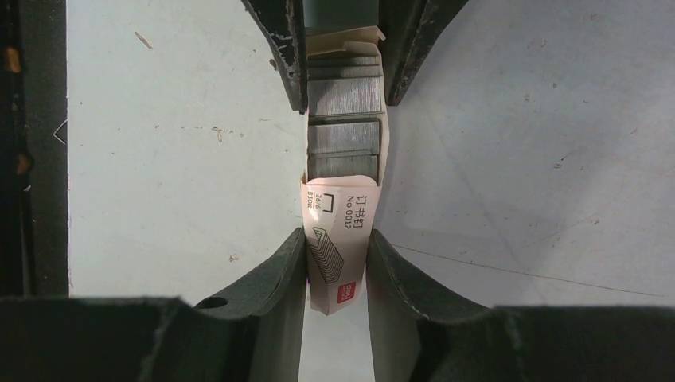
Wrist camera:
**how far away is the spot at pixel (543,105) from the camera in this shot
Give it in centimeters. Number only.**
13

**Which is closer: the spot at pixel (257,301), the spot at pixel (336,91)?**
spot at pixel (257,301)

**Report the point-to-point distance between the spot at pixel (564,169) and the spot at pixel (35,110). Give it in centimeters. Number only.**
23

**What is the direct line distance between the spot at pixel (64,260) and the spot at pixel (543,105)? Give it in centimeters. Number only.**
23

